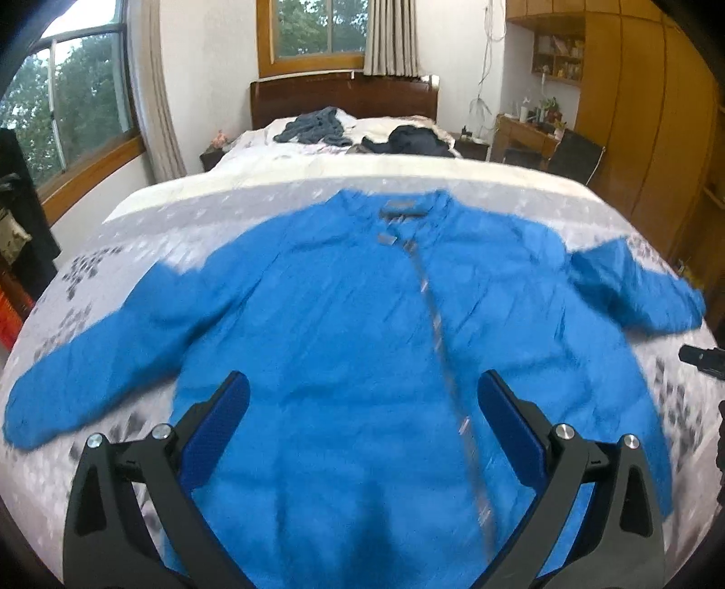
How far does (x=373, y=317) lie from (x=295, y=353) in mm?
76

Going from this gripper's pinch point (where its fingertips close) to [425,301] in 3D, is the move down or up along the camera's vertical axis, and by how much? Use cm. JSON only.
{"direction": "up", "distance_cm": 3.4}

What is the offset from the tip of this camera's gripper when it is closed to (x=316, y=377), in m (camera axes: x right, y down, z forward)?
(-0.037, 0.024, 0.076)

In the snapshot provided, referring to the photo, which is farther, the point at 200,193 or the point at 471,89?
the point at 471,89

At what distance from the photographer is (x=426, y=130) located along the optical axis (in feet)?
2.525

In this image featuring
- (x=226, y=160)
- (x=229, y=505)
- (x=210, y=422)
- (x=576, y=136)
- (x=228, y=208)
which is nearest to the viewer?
(x=210, y=422)

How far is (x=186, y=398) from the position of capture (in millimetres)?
188

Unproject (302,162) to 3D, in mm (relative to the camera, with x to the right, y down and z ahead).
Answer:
(-155, -338, 614)

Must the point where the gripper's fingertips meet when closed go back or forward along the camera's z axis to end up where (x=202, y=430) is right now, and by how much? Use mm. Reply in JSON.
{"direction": "back", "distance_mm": 62}

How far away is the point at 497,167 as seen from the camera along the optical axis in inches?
25.04

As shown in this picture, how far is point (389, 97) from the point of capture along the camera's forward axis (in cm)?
211.0

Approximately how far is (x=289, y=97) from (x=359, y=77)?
0.687 meters

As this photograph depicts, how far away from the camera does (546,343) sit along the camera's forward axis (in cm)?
21.5

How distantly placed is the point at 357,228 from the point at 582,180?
1.756 metres

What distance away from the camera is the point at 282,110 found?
2142mm

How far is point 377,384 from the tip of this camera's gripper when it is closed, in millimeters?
78

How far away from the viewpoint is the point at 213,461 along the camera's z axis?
0.070 m

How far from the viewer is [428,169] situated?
1.892 feet

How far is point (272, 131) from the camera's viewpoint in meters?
1.963

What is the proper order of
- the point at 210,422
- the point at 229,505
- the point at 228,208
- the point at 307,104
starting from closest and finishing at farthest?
the point at 210,422 < the point at 229,505 < the point at 228,208 < the point at 307,104

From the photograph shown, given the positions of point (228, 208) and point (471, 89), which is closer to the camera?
point (228, 208)

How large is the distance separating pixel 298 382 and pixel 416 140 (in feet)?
2.513

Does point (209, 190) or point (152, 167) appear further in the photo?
point (152, 167)

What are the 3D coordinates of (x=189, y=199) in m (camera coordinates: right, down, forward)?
(-0.399, -0.229, 0.511)

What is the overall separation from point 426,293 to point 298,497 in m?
0.211

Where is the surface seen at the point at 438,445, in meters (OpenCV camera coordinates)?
(0.050, 0.099, 0.167)

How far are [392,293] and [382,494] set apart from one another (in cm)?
18.2
